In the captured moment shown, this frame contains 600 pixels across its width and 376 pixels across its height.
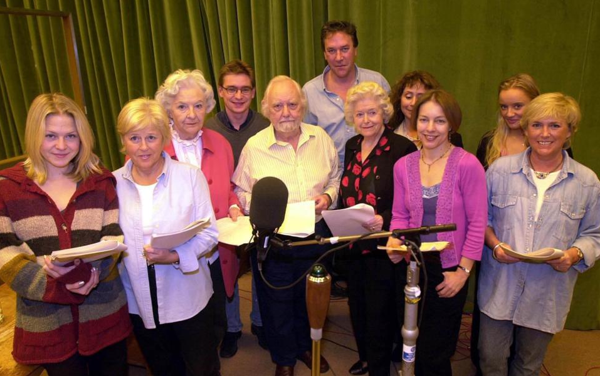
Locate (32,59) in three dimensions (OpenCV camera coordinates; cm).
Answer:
(-298, -143, 451)

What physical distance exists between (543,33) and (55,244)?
10.1 ft

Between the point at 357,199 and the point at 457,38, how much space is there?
1693 mm

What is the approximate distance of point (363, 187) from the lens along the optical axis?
2.03m

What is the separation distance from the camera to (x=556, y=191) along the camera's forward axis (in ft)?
5.60

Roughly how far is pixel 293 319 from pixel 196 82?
141 cm

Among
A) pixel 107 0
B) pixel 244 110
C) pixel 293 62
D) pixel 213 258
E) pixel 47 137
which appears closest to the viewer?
pixel 47 137

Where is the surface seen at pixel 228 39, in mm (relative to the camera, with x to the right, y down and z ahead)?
(-638, -1329, 3611)

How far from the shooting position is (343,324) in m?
3.07

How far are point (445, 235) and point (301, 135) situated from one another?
91 cm

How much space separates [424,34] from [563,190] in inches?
69.6

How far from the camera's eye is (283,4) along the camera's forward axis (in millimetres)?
3355

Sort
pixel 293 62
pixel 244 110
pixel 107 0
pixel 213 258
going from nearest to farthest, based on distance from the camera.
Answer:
pixel 213 258 < pixel 244 110 < pixel 293 62 < pixel 107 0

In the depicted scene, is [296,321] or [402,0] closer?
[296,321]

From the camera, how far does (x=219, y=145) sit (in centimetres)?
223

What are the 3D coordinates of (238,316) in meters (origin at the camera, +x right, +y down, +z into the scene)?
(-0.43, 0.91, 2.85)

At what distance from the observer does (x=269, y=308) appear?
2279mm

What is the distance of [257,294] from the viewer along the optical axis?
8.16 ft

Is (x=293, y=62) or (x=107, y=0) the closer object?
(x=293, y=62)

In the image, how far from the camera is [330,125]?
2.63 m

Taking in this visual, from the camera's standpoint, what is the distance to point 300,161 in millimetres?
2158

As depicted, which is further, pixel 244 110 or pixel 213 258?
pixel 244 110

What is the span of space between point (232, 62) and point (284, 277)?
1383mm
